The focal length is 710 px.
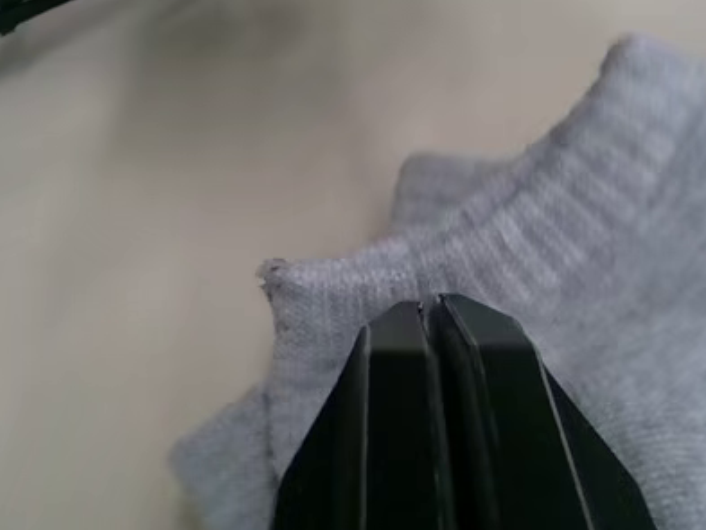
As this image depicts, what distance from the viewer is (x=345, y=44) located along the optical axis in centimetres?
21.1

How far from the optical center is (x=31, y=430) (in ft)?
0.462

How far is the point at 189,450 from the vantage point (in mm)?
116

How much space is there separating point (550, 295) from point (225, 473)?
0.056 m

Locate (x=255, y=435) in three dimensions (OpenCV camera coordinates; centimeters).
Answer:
(-1.5, 2.6, 11.0)

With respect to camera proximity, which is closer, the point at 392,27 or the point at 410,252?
the point at 410,252

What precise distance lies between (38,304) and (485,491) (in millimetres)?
134

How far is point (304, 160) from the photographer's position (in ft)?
0.590

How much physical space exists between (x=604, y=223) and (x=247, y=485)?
6.6 cm

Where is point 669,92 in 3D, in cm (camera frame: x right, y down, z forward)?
(4.9, -2.7, 10.6)

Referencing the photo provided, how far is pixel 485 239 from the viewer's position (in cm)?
10.7

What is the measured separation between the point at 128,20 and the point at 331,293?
17.0 cm

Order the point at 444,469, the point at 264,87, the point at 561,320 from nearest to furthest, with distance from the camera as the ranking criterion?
the point at 444,469 < the point at 561,320 < the point at 264,87

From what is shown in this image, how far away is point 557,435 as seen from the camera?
6.4 cm

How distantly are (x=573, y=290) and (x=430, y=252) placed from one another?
0.022m

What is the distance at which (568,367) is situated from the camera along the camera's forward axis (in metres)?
0.096

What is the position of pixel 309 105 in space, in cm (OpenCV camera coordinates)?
(-1.2, -4.4, 19.4)

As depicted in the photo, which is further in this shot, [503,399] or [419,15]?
[419,15]

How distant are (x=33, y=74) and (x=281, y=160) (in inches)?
3.86

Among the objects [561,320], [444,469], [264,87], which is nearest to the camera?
[444,469]

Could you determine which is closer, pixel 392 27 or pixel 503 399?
pixel 503 399

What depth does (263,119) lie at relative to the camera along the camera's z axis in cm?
19.3

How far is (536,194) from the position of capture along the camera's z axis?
10.7cm
